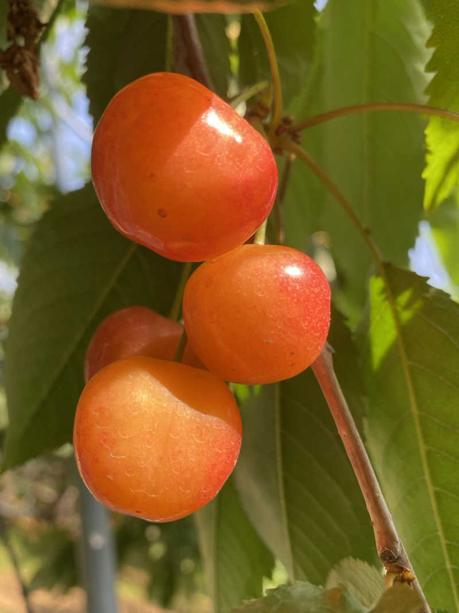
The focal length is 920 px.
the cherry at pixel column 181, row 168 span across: 0.9 inches.
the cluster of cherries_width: 1.1 inches.
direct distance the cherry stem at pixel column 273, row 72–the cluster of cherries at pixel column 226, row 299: 1.7 inches.
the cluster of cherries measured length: 2.0 inches.
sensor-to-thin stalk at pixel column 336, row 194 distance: 6.1 inches.
